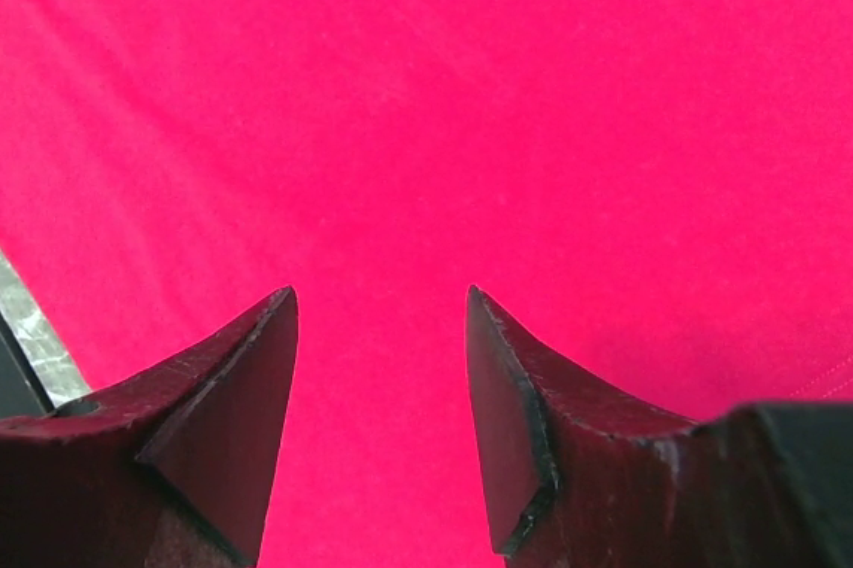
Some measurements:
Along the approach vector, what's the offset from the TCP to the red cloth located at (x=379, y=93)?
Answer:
14.1 centimetres
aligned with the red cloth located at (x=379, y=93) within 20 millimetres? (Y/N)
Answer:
N
